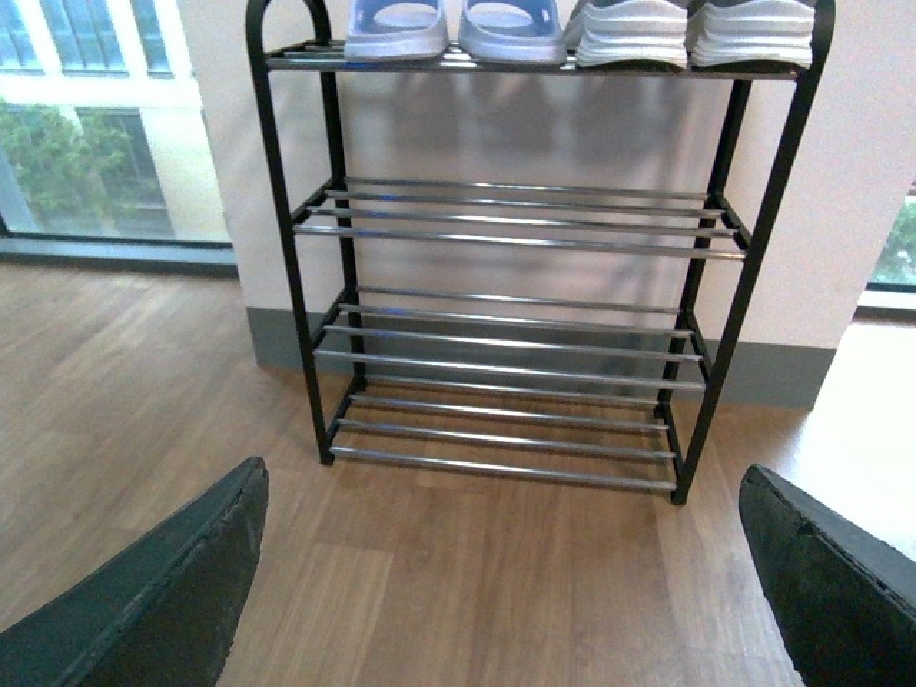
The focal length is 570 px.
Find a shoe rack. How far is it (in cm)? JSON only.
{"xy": [611, 435], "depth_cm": 85.7}
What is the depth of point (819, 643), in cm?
7.8
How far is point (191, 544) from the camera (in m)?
0.075
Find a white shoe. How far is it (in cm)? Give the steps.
Pixel: (390, 29)
Edges: (348, 30), (447, 30)
Size in the image = 447 − 348 = 99 px
True size ≈ 9.1 cm
Distance from the camera = focal length × true size ÷ size in the image = 570 × 9.1 ÷ 99 = 52.4 cm
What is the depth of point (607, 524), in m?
0.722
